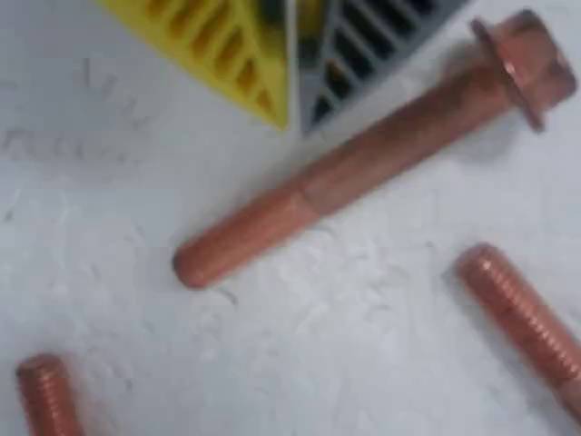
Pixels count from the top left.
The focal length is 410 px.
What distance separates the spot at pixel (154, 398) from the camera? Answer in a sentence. The camera is 0.148 m from the spot at pixel (154, 398).
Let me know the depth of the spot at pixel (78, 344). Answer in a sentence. I'd estimate 0.150 m.
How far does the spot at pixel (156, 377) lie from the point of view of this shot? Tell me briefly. 0.150 m or so.
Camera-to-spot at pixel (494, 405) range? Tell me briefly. Estimated at 0.140 m.
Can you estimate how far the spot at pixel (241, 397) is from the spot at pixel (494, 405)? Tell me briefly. Looks like 0.086 m.
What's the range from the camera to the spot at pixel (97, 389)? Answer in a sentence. The spot at pixel (97, 389) sits about 0.146 m away.
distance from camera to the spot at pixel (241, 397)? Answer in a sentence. The depth is 0.145 m.
